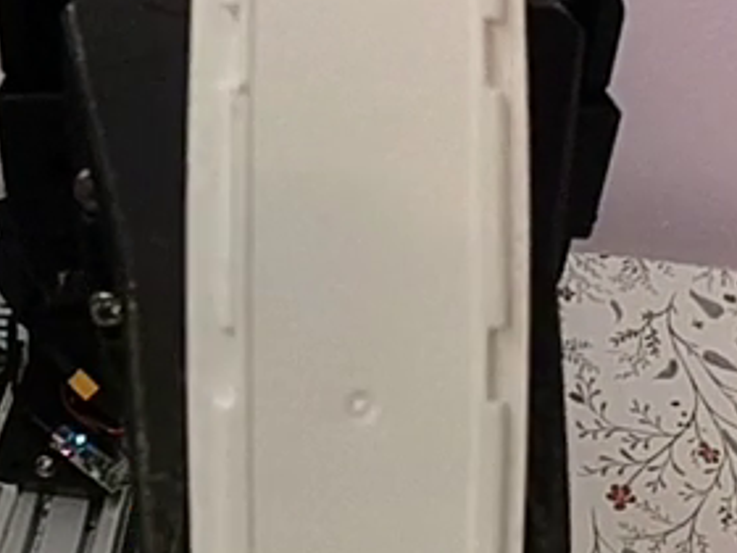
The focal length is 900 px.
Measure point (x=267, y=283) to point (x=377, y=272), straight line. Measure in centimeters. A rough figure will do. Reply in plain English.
Taking depth into account, point (x=267, y=283) and point (x=377, y=272) are 1 cm apart.

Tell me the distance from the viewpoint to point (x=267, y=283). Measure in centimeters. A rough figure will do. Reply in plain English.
Point (x=267, y=283) appears at a camera distance of 7 cm.

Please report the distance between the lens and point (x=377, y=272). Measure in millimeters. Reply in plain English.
From the lens, point (x=377, y=272) is about 71 mm away.

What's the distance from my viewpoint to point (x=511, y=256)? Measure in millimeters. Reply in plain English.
From the viewpoint of this photo, point (x=511, y=256) is 73 mm away.

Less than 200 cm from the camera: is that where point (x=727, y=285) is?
yes

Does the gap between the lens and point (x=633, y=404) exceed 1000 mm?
no

